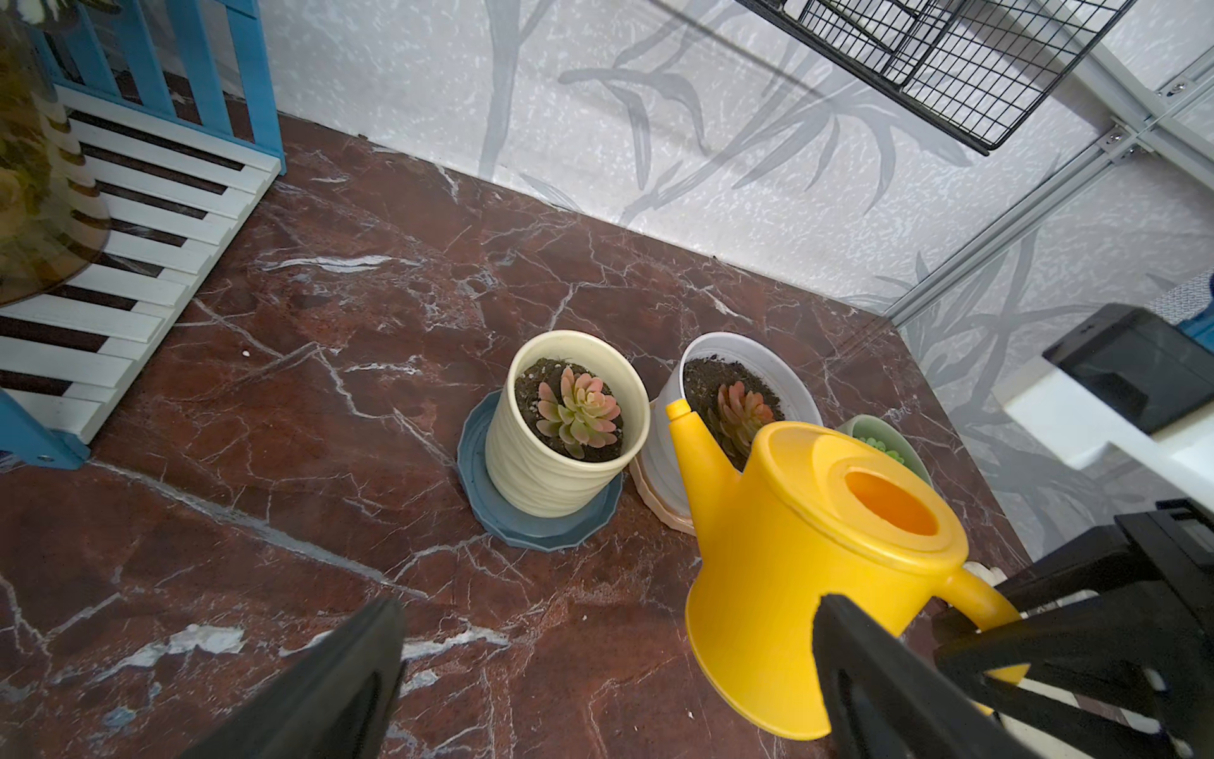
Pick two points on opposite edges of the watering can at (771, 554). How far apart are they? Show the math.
Real size ≈ 13.8 cm
Edges: (686, 606), (910, 472)
Apparent size = sqrt((910 - 686)^2 + (606 - 472)^2) = 261 px
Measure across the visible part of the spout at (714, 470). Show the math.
Real size ≈ 3.1 cm
Edges: (682, 479), (732, 466)
Apparent size = sqrt((732 - 682)^2 + (479 - 466)^2) = 52 px
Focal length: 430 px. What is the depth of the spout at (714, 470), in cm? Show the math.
Distance = focal length * real size / apparent size = 430 * 3.1 / 52 = 25.6 cm
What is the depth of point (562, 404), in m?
0.295
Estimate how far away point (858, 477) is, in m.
0.214
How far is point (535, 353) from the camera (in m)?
0.301
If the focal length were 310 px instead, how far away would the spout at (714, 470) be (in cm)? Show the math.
Distance = focal length * real size / apparent size = 310 * 3.1 / 52 = 18.5 cm
